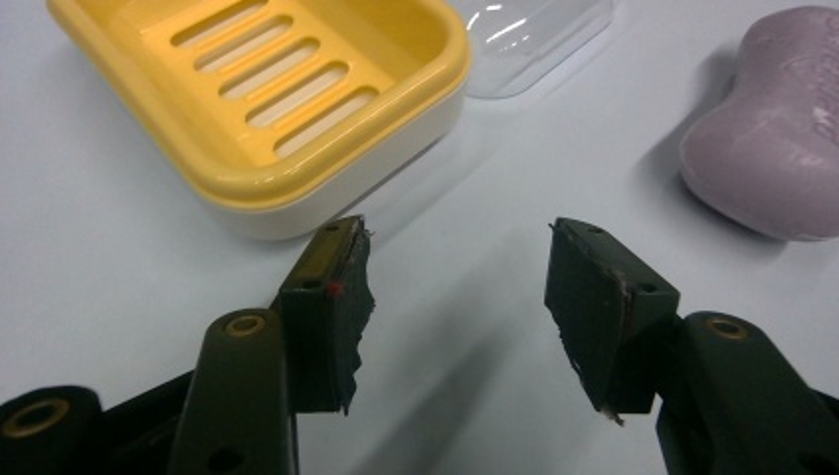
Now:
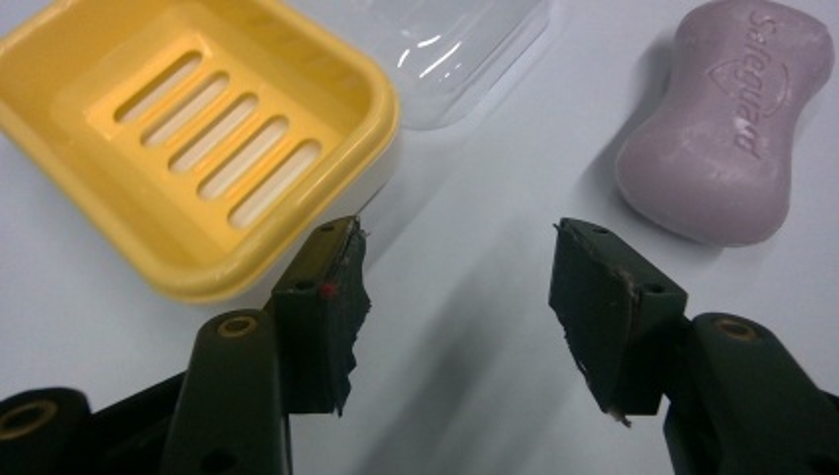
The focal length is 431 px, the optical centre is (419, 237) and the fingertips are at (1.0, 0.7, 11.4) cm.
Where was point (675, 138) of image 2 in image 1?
[752, 119]
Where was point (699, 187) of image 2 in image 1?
[774, 169]
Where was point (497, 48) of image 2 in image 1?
[564, 31]
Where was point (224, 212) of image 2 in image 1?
[271, 143]
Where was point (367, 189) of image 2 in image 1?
[418, 140]
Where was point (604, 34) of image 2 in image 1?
[667, 37]
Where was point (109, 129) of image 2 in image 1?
[165, 51]
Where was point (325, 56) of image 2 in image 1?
[401, 1]
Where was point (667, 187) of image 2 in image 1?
[739, 166]
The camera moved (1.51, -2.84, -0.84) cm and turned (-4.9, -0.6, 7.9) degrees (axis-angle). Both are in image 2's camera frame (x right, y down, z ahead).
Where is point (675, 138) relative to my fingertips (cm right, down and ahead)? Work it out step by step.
In image 1: (752, 119)
Lens distortion: small
With the camera's turn undone = (752, 119) rotated by (4.9, 0.6, -7.9) degrees = (747, 30)
Shift in y = 30 - 138 = -108 px
Pixels from centre = 30 - 237 = -207 px
Depth = (focal length * move down - pixels from centre * move ahead) / shift = (431 * (-2.84) - (-207) * (-0.84)) / (-108) = (-1224.04 - 173.88) / (-108) = -1397.92 / (-108) = 12.9 cm
Right of the camera = (x - centre x) * depth / focal length = (675 - 419) * 12.9 / 431 = 7.7 cm
Down from the camera = (y - centre y) * depth / focal length = (138 - 237) * 12.9 / 431 = -3.0 cm
Offset = (right, down, depth) - fingertips = (7.7, -3.0, 12.9) - (1.0, 0.7, 11.4) = (6.7, -3.7, 1.5) cm
Between the fingers? no
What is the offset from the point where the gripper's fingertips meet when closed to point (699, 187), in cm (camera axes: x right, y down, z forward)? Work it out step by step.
In image 1: (774, 169)
Lens distortion: small
With the camera's turn undone = (774, 169) rotated by (4.9, 0.6, -7.9) degrees = (774, 80)
Shift in y = 80 - 187 = -107 px
Pixels from centre = 80 - 237 = -157 px
Depth = (focal length * move down - pixels from centre * move ahead) / shift = (431 * (-2.84) - (-157) * (-0.84)) / (-107) = (-1224.04 - 131.88) / (-107) = -1355.92 / (-107) = 12.7 cm
Right of the camera = (x - centre x) * depth / focal length = (699 - 419) * 12.7 / 431 = 8.3 cm
Down from the camera = (y - centre y) * depth / focal length = (187 - 237) * 12.7 / 431 = -1.5 cm
Offset = (right, down, depth) - fingertips = (8.3, -1.5, 12.7) - (1.0, 0.7, 11.4) = (7.3, -2.2, 1.3) cm
Between the fingers? no
